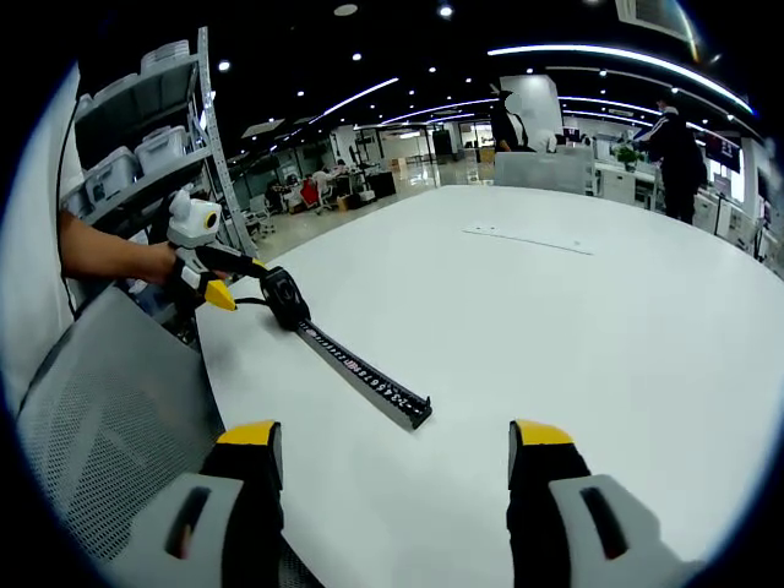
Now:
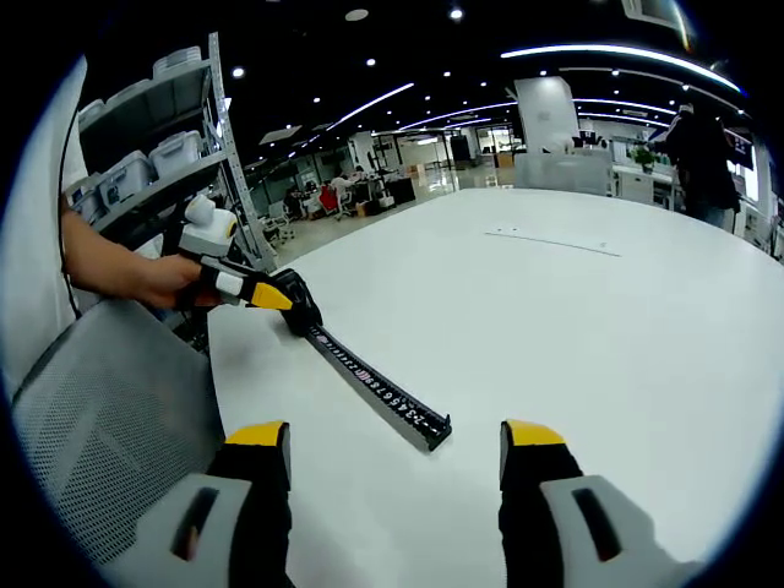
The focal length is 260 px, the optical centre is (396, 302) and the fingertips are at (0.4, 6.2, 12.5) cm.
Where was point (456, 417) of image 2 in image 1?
[437, 400]
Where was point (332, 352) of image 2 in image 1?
[322, 344]
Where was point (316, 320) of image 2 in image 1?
[305, 315]
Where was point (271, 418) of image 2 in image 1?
[262, 416]
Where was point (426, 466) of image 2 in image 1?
[412, 445]
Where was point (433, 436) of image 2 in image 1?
[415, 416]
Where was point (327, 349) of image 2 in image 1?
[317, 342]
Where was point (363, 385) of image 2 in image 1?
[352, 374]
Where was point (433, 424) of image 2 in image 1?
[416, 406]
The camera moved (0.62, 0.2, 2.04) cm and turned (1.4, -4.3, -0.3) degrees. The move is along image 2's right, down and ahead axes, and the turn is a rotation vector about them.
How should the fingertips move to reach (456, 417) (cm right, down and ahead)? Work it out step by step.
Same point in image 1: (437, 400)
Lens distortion: small
Corrected for the turn = (437, 400) rotated by (-1.4, 4.3, 0.3) degrees = (457, 409)
Parallax in y = 409 − 417 = -8 px, too small to triangulate
Depth by eye ≈ 19.2 cm
Right of the camera ≈ 4.8 cm
Down from the camera ≈ 9.3 cm
Offset = (right, down, depth) − fingertips = (4.8, 9.3, 19.2) − (0.4, 6.2, 12.5) = (4.4, 3.1, 6.7) cm
Between the fingers? no
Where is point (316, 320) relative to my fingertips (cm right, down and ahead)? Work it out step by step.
Same point in image 1: (305, 315)
Lens distortion: too large to triangulate
Depth by eye ≈ 34.6 cm
Right of the camera ≈ -11.1 cm
Down from the camera ≈ 2.4 cm
Offset = (right, down, depth) − fingertips = (-11.1, 2.4, 34.6) − (0.4, 6.2, 12.5) = (-11.5, -3.8, 22.1) cm
Between the fingers? no
